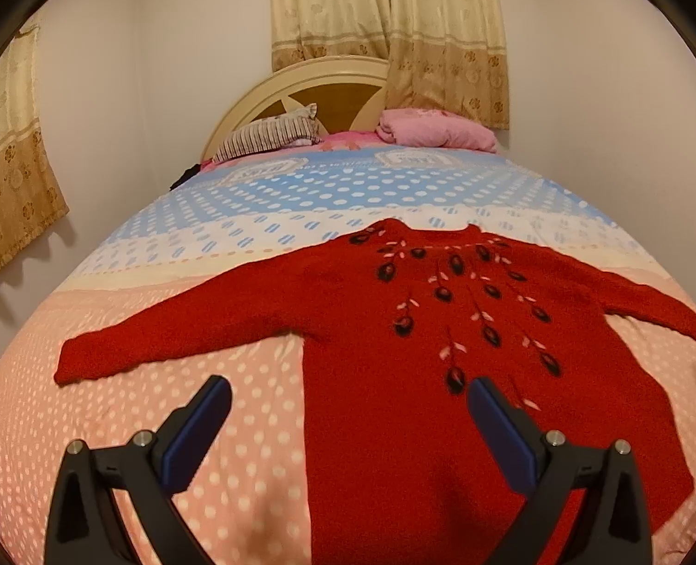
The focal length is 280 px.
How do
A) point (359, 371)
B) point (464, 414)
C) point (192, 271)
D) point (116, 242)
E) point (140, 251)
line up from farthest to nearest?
point (116, 242) > point (140, 251) > point (192, 271) > point (359, 371) > point (464, 414)

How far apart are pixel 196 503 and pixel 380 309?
0.250 m

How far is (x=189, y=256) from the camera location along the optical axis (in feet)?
1.476

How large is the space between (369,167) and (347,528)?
884mm

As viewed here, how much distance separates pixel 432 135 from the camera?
114.2cm

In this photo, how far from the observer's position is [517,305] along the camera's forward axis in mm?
281

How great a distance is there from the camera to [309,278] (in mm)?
345

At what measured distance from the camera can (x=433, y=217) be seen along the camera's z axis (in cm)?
49.7

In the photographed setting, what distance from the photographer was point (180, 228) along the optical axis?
579 millimetres

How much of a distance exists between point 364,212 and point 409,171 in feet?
1.120

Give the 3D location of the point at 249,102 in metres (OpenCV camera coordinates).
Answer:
(-0.623, -1.169, 1.484)

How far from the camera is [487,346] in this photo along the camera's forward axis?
0.238 meters

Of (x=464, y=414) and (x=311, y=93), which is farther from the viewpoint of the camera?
(x=311, y=93)

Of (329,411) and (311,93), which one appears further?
(311,93)

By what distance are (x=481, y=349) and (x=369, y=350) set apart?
10.4cm

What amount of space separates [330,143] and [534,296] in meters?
1.297

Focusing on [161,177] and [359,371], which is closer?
[359,371]

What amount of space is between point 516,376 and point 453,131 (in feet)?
4.165

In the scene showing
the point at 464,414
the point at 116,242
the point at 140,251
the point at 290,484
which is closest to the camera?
the point at 290,484

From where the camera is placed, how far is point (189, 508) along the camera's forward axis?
0.442 feet

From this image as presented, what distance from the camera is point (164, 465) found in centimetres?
5.3

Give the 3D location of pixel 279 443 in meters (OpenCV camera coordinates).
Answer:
(-0.051, 0.121, 0.184)

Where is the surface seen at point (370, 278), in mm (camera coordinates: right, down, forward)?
(27, -5, 336)
